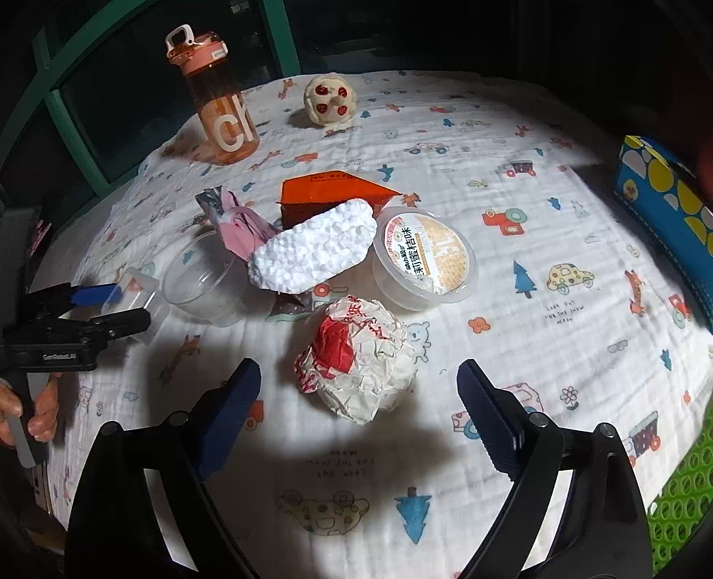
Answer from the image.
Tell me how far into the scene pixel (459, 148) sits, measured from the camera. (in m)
0.282 metres
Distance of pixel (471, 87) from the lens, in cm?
43.1 centimetres
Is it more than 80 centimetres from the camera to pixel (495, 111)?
No
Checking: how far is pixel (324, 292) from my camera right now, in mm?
190 millimetres
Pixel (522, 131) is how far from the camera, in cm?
30.3 centimetres
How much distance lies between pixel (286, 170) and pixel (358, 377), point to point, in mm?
274 millimetres
